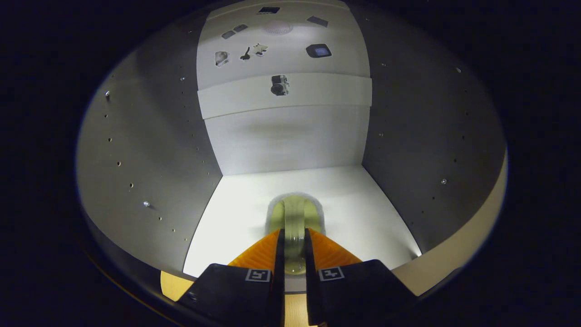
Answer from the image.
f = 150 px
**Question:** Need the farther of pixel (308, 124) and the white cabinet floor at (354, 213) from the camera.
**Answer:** pixel (308, 124)

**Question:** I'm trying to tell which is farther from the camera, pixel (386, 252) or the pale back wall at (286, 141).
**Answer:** pale back wall at (286, 141)

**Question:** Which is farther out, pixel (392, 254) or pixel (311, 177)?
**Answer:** pixel (311, 177)

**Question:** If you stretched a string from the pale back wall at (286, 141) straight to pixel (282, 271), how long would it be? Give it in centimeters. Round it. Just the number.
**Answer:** 26

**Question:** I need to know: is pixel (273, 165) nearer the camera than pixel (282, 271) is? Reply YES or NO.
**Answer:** NO.

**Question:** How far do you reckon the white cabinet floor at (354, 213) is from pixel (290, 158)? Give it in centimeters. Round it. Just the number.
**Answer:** 18

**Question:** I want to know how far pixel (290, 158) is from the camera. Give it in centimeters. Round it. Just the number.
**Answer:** 32

